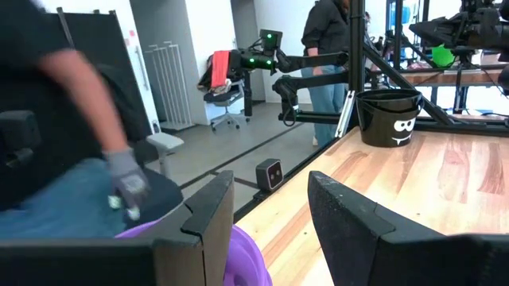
In the gripper's frame, what's the up/down move from the current aim to the purple basket located at (246, 273), in centimetres?
=> 11.3 down
How much left-right adjustment before the fingers are lined up with the purple basket located at (246, 273), in centimetres?
=> 1.5 left
